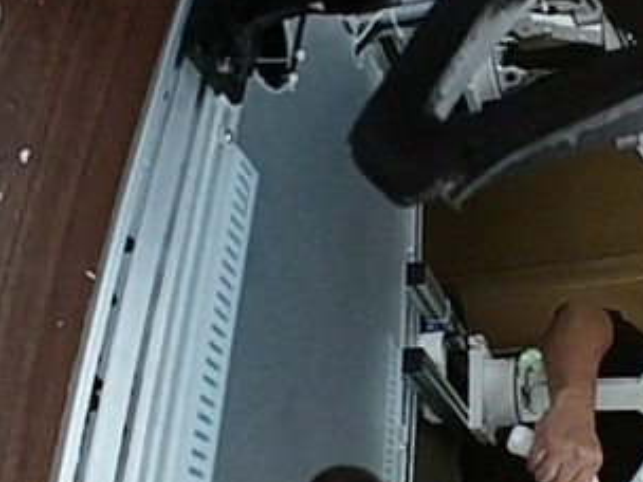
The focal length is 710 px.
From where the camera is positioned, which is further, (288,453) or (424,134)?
(288,453)

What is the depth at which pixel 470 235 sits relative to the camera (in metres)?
2.278

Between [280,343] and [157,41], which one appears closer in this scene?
[157,41]

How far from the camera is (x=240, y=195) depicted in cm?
48.6

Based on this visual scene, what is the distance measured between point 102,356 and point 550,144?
282mm

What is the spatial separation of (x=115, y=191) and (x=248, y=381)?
0.171 m

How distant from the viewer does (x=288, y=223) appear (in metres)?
0.559

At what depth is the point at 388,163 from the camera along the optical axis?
0.362ft

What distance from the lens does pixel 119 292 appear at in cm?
35.7

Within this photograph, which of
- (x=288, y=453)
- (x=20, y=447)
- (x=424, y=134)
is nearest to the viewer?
(x=424, y=134)

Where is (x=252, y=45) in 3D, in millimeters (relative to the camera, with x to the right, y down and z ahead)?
(-50, -141, 501)

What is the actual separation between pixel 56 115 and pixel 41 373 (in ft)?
0.397

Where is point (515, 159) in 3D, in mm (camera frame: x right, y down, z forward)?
(29, -12, 105)

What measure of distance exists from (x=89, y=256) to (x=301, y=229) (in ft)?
0.864

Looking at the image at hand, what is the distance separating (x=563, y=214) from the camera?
7.113 feet

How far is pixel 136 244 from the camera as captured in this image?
37.4cm

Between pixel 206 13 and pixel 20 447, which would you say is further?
pixel 206 13

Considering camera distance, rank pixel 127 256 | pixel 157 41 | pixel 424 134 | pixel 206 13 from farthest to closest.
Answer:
pixel 206 13 > pixel 157 41 > pixel 127 256 > pixel 424 134

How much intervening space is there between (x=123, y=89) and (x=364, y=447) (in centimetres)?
43.6

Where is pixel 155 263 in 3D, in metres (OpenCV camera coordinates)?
(-0.092, 0.013, 0.389)

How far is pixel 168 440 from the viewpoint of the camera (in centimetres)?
37.5

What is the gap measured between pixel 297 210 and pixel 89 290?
0.267m

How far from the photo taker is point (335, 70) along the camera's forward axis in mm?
703
